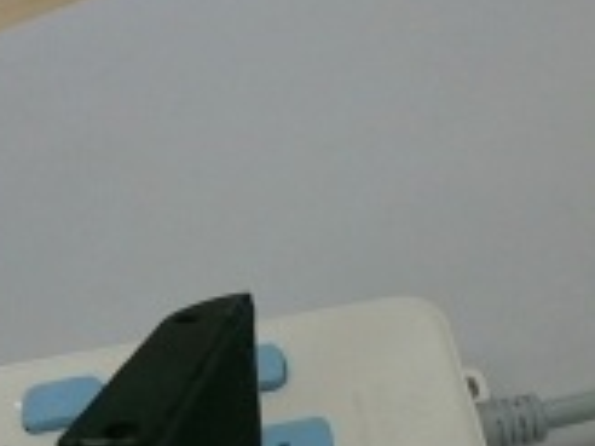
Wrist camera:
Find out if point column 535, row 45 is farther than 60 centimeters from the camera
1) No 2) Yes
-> 1)
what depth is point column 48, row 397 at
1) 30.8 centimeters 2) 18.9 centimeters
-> 2)
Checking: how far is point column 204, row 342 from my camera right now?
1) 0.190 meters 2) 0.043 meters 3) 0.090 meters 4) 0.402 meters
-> 3)
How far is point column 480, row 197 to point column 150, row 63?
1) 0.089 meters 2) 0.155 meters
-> 2)
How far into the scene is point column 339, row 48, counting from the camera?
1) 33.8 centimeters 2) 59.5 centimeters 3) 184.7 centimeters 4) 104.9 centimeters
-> 1)
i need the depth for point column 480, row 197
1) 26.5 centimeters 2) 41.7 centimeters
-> 1)
